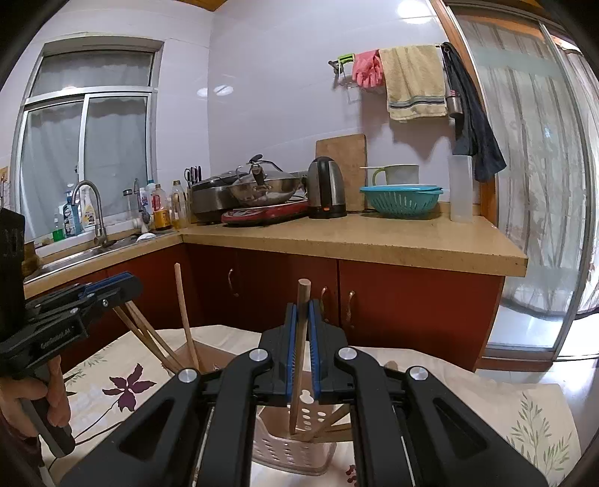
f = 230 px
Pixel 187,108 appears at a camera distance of 1.293 m.
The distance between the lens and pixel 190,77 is 1.231 m.
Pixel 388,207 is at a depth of 0.708 m.
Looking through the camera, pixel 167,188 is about 1.228 m away.
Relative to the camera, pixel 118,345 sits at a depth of 0.414 m.
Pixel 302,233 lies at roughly 0.599 m from the camera.
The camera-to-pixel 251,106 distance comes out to 1.192 m.
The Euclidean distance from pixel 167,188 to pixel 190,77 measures 0.949 m.
